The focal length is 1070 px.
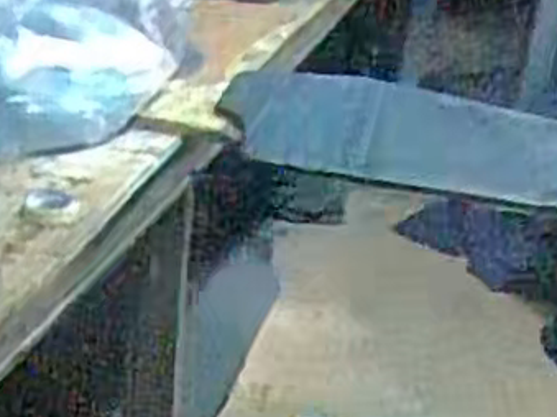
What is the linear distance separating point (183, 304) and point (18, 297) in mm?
428

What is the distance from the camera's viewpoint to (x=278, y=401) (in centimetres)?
225.1

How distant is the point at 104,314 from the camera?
110.9 centimetres

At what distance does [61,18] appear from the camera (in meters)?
1.099

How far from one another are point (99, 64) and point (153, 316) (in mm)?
302

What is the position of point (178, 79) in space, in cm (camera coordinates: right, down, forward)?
(-11.5, -14.8, 122.6)

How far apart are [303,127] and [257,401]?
107.7cm

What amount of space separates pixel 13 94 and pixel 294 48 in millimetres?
568

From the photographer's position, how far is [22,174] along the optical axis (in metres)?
1.045

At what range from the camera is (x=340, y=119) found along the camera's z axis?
129.2 centimetres

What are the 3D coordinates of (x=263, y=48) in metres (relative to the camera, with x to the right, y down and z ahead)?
(-0.021, -0.207, 1.402)

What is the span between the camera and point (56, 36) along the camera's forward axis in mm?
1090

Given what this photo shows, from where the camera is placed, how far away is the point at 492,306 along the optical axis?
2.305 meters

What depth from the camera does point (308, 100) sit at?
127.1 centimetres

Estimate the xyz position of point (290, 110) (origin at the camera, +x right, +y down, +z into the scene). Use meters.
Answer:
(0.012, -0.113, 1.260)

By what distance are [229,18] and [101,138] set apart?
426 mm

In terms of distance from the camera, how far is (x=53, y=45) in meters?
1.087
